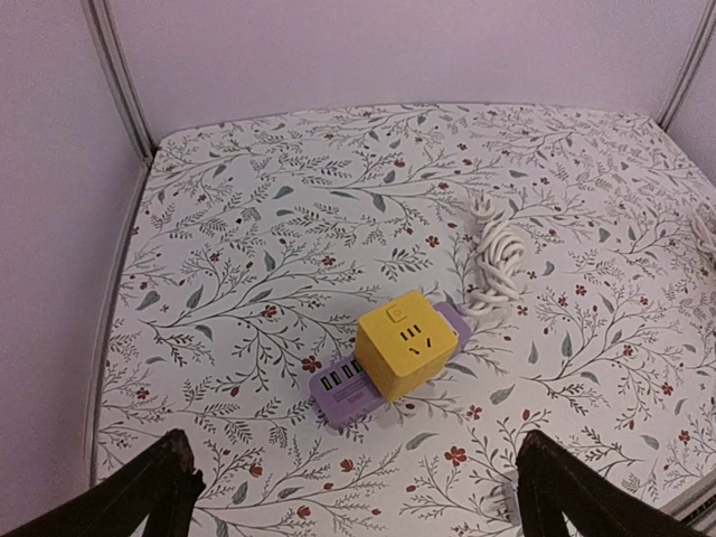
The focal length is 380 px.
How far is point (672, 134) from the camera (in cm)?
70.4
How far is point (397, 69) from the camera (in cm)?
59.5
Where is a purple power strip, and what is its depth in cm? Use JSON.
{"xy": [344, 392], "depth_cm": 31.6}
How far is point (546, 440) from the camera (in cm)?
8.3
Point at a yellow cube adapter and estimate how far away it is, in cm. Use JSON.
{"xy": [406, 341], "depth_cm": 28.0}
